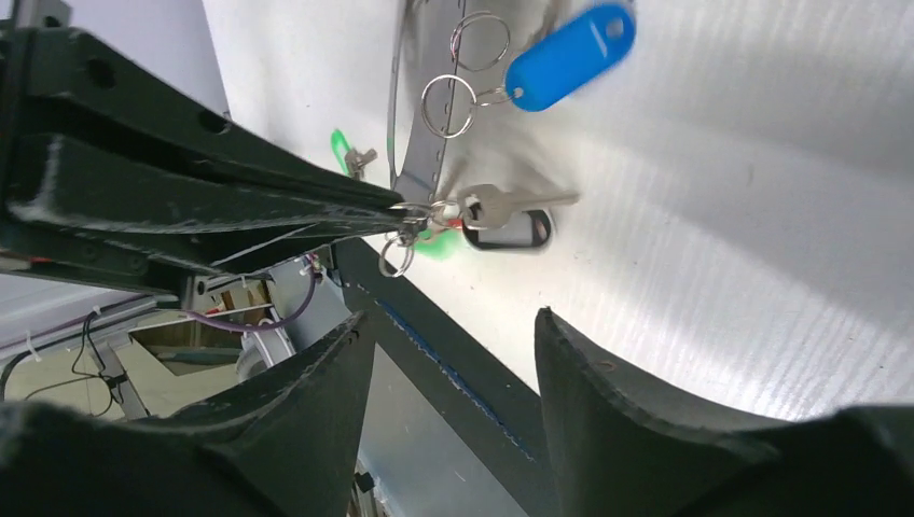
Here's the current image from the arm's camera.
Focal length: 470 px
Ranking the objects by how close they appear to the image's bottom edge, closest first, does the blue-tagged key @ 589,45 rank above the silver key @ 499,204?
no

Suppose the black strip @ 486,404 were placed in the blue-tagged key @ 589,45's spot. Would it appear smaller in the camera image than it does now?
no

If depth is the z coordinate along the optical axis, pointing away from the lens, is the depth of the blue-tagged key @ 589,45 higher than that of the black strip @ 486,404?
no

In a coordinate system for this image where y increases upward, would the silver key @ 499,204 get a lower y value than the black strip @ 486,404?
no

From the camera's view, to which side is the gripper displaced from the blue-tagged key @ 589,45, left or right?
left

From the camera's view, if a tape measure were pulled out from the blue-tagged key @ 589,45 to reach the gripper, which way would it extend, right or left?
left

